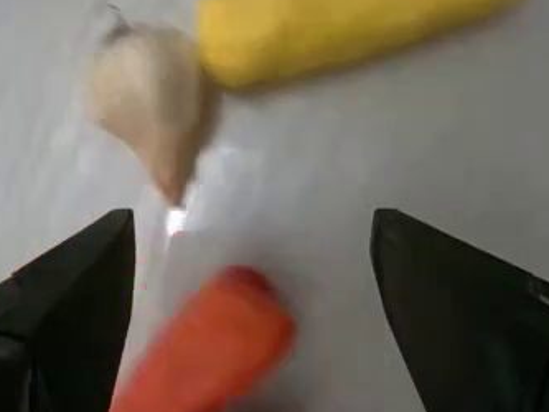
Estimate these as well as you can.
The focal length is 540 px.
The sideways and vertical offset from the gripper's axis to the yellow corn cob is 30 millimetres to the right and 35 millimetres up.
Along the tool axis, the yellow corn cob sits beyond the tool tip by 86 millimetres.
